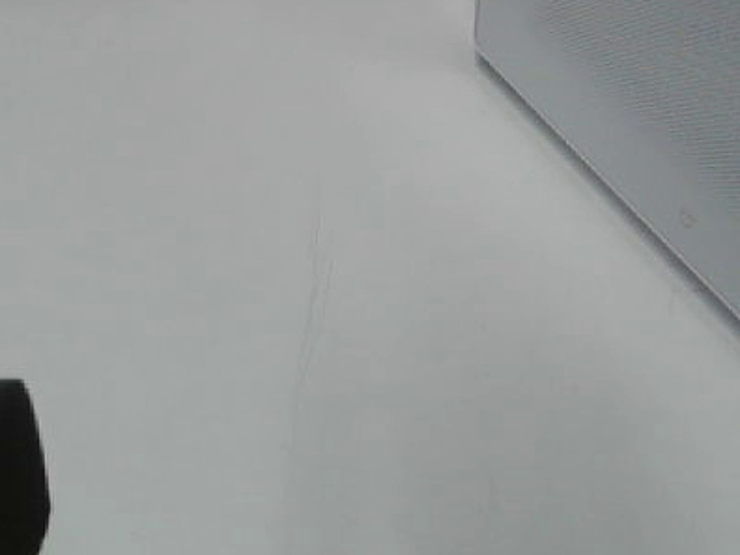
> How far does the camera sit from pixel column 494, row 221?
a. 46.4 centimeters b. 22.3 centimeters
a
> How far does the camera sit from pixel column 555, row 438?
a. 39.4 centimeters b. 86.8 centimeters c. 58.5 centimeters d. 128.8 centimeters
a
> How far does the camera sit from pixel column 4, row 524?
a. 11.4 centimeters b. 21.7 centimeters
a
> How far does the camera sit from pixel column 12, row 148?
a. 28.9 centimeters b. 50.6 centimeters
b
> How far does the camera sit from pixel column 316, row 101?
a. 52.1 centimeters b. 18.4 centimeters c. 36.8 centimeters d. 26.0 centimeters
a
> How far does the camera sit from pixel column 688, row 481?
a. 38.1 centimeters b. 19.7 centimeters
a
